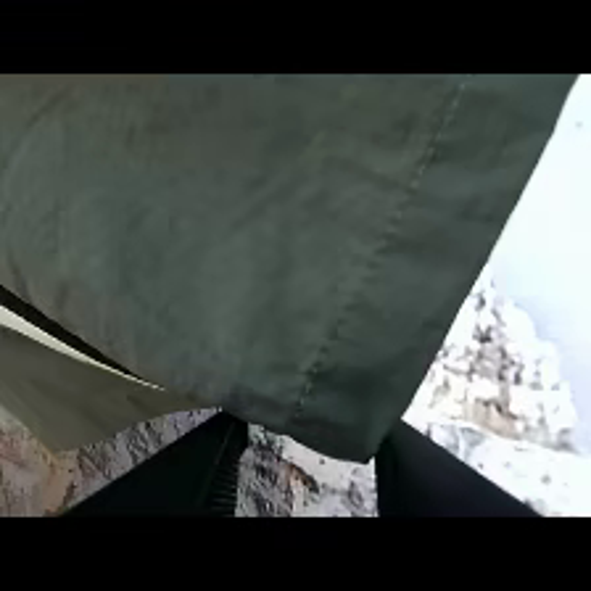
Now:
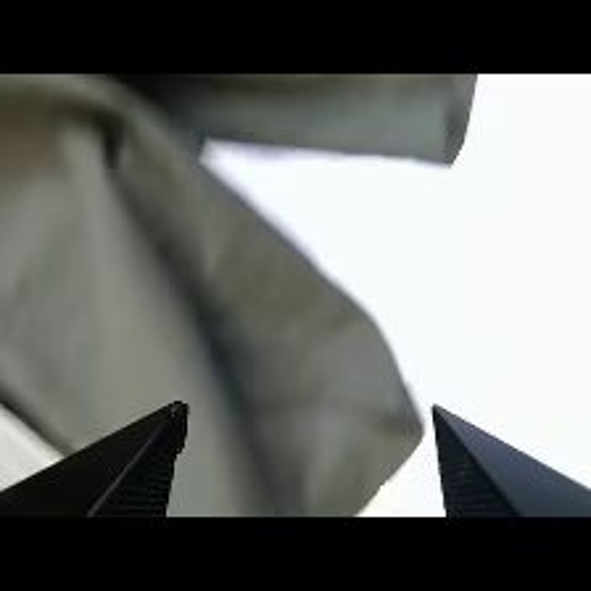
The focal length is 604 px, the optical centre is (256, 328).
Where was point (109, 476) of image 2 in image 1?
on the gripper
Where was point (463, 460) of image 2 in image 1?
on the gripper
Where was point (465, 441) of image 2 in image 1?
on the gripper
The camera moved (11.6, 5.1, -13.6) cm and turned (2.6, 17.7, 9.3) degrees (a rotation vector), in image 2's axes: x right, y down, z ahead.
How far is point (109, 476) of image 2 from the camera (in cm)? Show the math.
Same point in image 1: it moves with the camera, so can't triangulate
Depth ≈ 11.8 cm
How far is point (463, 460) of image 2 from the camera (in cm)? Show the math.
Same point in image 1: it moves with the camera, so can't triangulate
Depth ≈ 14.0 cm
